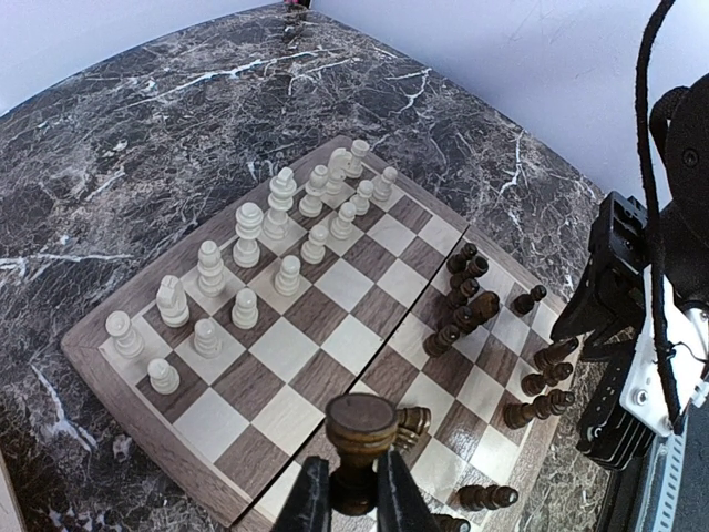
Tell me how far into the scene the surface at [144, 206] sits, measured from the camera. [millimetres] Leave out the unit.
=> 270
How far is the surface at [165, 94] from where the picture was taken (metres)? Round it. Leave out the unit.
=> 0.35
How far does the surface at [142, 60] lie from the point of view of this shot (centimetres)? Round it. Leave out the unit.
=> 37
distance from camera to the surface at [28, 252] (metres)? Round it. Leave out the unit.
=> 0.22
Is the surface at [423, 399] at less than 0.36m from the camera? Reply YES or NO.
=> YES
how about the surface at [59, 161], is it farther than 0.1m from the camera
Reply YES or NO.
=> YES
